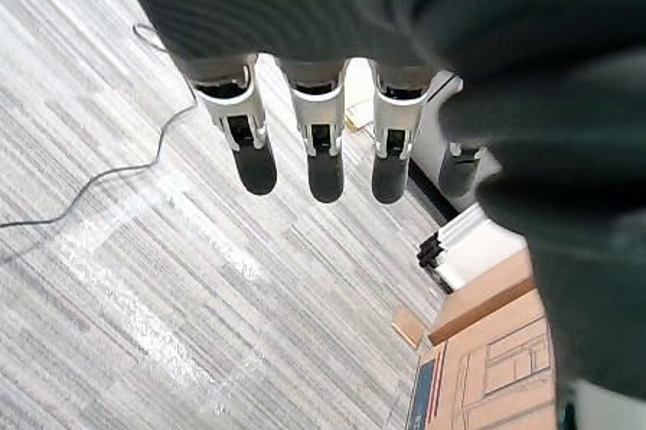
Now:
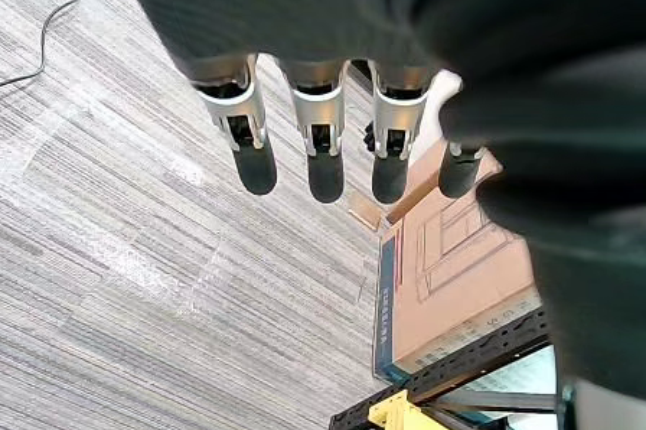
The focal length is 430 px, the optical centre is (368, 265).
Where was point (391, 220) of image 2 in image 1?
[433, 340]
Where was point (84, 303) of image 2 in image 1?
[112, 387]
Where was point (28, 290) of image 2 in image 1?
[63, 366]
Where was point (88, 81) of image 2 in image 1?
[178, 174]
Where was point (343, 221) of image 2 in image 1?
[384, 334]
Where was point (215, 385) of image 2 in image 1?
out of view
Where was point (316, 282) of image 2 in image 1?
[346, 396]
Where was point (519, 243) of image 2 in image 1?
hidden
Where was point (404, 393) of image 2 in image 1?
out of view
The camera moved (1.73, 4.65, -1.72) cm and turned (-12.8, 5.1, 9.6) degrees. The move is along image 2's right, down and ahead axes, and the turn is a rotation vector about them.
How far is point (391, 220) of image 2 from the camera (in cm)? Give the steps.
Match in image 1: (433, 340)
Lens distortion: small
Corrected for the turn = (433, 340) rotated by (12.8, -5.1, -9.6) degrees = (397, 235)
Parallax in y = 235 - 220 = 15 px
Pixels from centre = 235 - 265 = -30 px
Depth = (focal length * move down - pixels from centre * move ahead) / parallax = (430 * 4.65 - (-30) * (-1.72)) / 15 = (1999.5 - 51.6) / 15 = 1947.9 / 15 = 129.9 cm
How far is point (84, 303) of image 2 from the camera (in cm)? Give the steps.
Match in image 1: (112, 387)
Lens distortion: small
Corrected for the turn = (112, 387) rotated by (12.8, -5.1, -9.6) degrees = (88, 336)
Parallax in y = 336 - 303 = 33 px
Pixels from centre = 336 - 265 = 71 px
Depth = (focal length * move down - pixels from centre * move ahead) / parallax = (430 * 4.65 - 71 * (-1.72)) / 33 = (1999.5 - (-122.12)) / 33 = 2121.62 / 33 = 64.3 cm
